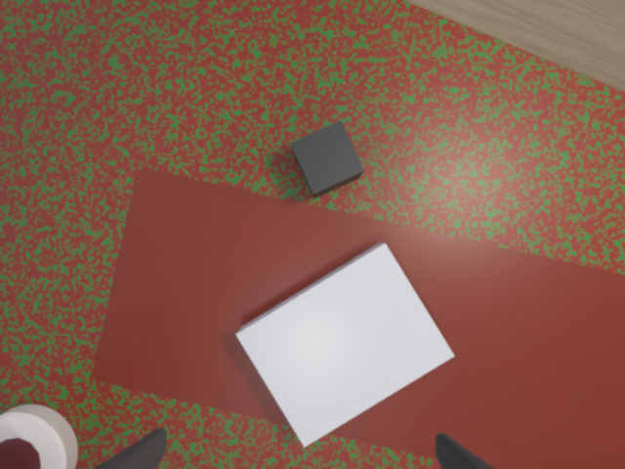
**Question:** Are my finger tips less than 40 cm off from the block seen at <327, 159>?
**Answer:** Yep.

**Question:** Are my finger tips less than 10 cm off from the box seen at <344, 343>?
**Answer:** Nope.

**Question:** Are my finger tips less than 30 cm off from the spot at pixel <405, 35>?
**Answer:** Nope.

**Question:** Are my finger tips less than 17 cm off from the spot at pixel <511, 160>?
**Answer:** Nope.

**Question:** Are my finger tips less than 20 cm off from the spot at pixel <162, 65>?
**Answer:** Nope.

